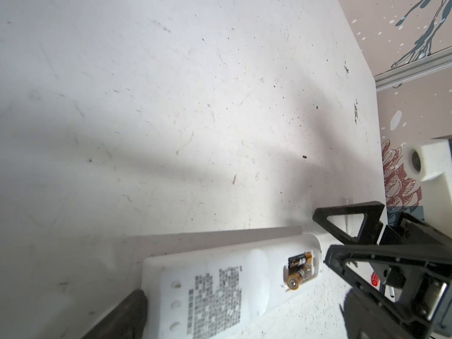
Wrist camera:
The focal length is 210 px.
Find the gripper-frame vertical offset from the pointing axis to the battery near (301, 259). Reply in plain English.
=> For the arm to point straight at the battery near (301, 259), its up/down shift in the gripper frame is 5.8 centimetres down.
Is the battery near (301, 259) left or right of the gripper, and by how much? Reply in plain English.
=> The left/right displacement of the battery near (301, 259) relative to the tool tip is 5.4 centimetres right.
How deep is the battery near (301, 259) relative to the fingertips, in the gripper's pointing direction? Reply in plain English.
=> Measured along the approach axis, the fingertips are short of the battery near (301, 259) by 7.7 centimetres.
